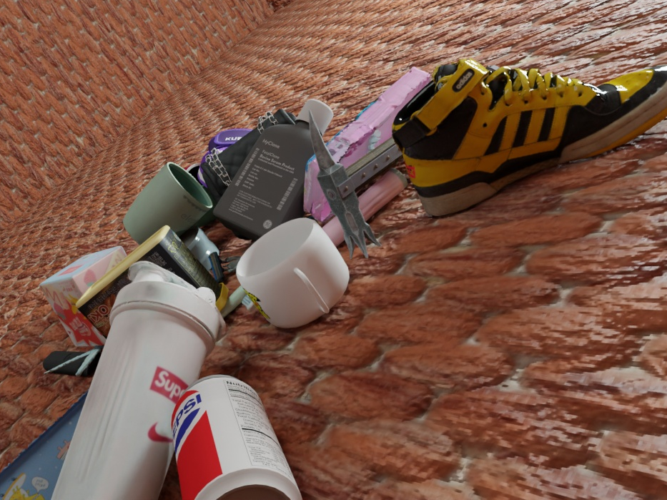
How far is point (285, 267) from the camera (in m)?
0.577
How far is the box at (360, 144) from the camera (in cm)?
74.9
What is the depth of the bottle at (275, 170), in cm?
74.8
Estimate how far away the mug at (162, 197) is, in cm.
90.7
